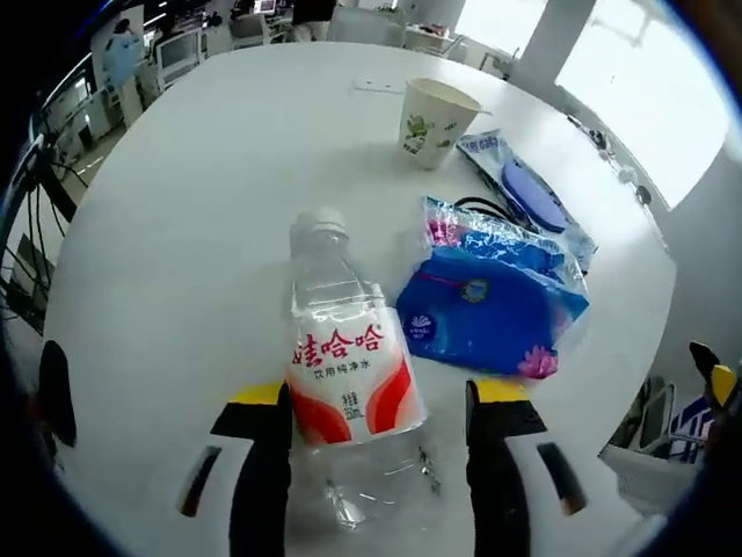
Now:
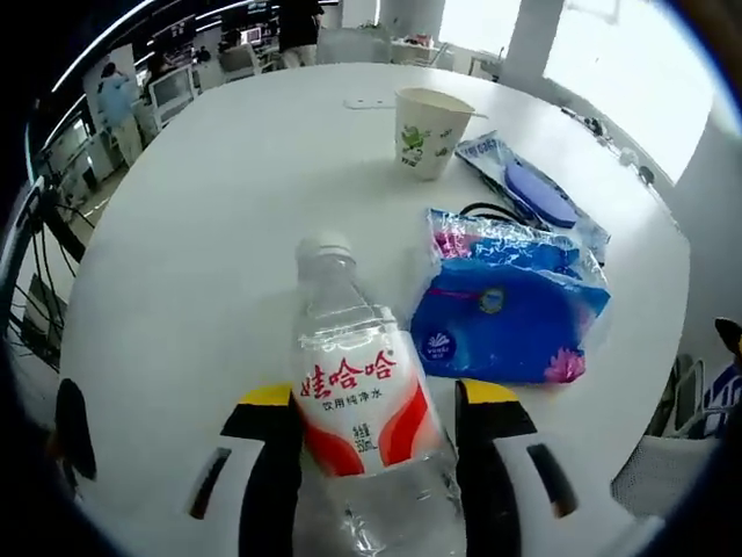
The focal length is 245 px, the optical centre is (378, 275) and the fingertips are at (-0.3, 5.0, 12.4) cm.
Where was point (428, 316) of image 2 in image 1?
[413, 297]
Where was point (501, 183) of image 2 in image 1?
[497, 181]
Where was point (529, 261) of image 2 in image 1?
[515, 259]
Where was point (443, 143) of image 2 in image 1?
[446, 135]
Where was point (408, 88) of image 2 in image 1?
[418, 78]
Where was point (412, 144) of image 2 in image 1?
[415, 132]
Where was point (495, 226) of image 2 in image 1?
[487, 221]
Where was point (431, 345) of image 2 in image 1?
[414, 325]
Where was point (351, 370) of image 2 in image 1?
[343, 340]
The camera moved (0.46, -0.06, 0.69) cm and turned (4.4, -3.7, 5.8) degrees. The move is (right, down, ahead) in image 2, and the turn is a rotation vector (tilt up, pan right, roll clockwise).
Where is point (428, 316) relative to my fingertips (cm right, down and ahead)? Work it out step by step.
Same point in image 1: (413, 297)
Lens distortion: small
Without the rotation = (413, 297) rotated by (-4.4, 3.7, -5.8) degrees = (433, 312)
Shift in x = 433 − 428 = 5 px, too small to triangulate
Depth ≈ 13.3 cm
Right of the camera = (x − centre x) × depth ÷ focal length = (428 − 378) × 13.3 ÷ 245 = 2.7 cm
Down from the camera = (y − centre y) × depth ÷ focal length = (316 − 275) × 13.3 ÷ 245 = 2.2 cm
From the fingertips = (right, down, depth) − fingertips = (2.7, 2.2, 13.3) − (-0.3, 5.0, 12.4) = (3.0, -2.8, 0.9) cm
Would the fingertips close on that exact spot? no
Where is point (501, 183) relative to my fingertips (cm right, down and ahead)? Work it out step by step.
Same point in image 1: (497, 181)
Lens distortion: too large to triangulate
Depth ≈ 23.2 cm
Right of the camera ≈ 13.6 cm
Down from the camera ≈ -10.1 cm
From the fingertips = (right, down, depth) − fingertips = (13.6, -10.1, 23.2) − (-0.3, 5.0, 12.4) = (13.9, -15.1, 10.8) cm
Would the fingertips close on that exact spot? no
